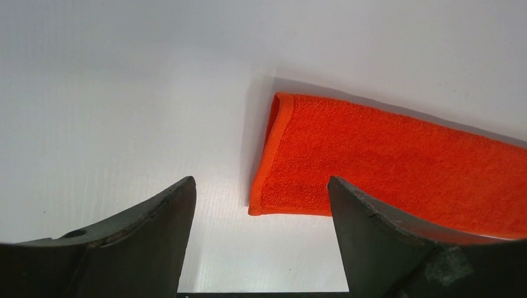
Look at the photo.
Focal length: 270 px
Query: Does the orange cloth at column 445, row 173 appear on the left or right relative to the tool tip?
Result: Right.
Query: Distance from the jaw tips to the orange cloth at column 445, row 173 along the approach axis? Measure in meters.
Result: 0.087m.
